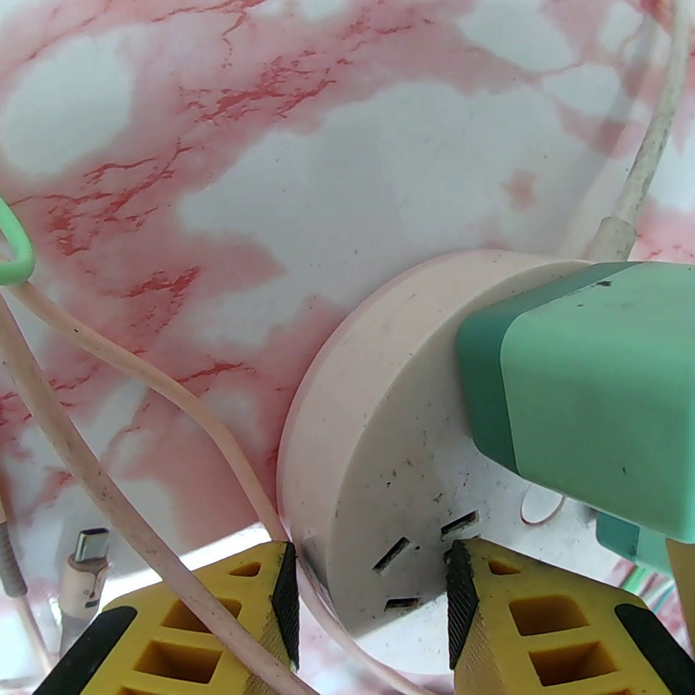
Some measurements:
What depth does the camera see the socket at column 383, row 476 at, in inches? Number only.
3.2
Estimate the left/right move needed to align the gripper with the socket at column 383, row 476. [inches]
0.3 to the right
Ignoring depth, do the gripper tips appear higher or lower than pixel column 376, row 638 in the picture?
higher
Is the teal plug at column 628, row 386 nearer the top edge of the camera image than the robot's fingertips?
yes
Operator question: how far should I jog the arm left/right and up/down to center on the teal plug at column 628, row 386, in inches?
1.3 to the right / 2.0 up
